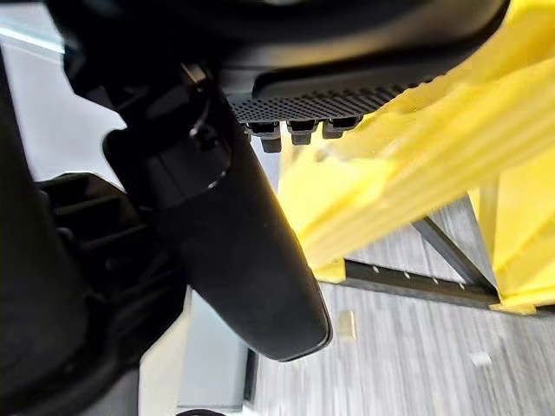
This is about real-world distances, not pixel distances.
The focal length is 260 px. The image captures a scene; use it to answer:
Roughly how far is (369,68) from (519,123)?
0.102 metres

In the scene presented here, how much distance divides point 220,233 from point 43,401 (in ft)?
0.148

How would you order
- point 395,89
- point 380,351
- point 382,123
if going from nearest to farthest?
1. point 395,89
2. point 382,123
3. point 380,351

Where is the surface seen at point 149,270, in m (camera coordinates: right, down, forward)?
(-0.031, 0.014, 0.065)

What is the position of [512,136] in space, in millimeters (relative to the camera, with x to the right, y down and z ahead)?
(107, -36, 118)

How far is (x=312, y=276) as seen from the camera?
0.281ft

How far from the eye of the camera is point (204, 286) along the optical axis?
0.230 ft

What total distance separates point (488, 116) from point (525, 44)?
0.029 meters

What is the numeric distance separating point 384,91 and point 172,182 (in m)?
0.056

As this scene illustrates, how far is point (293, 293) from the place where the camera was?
0.256ft

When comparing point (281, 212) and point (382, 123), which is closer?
point (281, 212)

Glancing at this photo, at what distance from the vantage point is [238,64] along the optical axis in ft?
0.185

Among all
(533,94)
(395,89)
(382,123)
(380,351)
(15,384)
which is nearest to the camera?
(15,384)

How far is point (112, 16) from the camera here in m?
0.045

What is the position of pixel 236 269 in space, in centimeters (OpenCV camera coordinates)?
(-1.1, 1.4, 6.8)

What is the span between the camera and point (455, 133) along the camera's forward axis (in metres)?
0.129

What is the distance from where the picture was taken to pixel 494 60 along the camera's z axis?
109mm

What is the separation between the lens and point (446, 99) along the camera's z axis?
0.128m

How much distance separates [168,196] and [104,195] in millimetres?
22

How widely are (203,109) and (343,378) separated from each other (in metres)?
1.162

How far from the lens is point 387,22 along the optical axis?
1.90 inches

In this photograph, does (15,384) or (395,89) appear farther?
(395,89)

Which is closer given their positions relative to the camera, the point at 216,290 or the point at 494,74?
the point at 216,290
